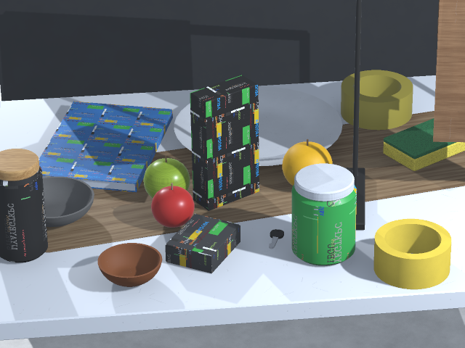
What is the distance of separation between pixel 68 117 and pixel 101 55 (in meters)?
0.367

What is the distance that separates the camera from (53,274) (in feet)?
7.852

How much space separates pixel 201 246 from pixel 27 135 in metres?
0.469

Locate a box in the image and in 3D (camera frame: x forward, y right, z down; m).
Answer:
(203, 243), at (2.401, -0.040, 0.095)

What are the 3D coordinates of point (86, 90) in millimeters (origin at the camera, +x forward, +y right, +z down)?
(3132, -259, -149)

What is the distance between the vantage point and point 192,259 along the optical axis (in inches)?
94.15

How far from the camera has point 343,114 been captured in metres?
2.764

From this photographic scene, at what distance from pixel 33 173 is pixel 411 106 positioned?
683mm

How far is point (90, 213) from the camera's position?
253.0 cm

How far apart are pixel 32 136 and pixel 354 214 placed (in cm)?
60.0

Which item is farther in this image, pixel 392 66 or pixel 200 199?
pixel 392 66

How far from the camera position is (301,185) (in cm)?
235.8

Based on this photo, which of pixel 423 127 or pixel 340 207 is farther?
pixel 423 127

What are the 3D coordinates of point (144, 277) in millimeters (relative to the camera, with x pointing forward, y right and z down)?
(2336, -117, 137)

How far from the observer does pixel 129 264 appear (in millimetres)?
2401

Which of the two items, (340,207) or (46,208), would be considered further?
(46,208)

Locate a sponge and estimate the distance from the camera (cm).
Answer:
[419,146], 262.9 cm

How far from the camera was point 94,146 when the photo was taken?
2.671 m

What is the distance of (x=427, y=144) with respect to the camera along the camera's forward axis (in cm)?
263.4
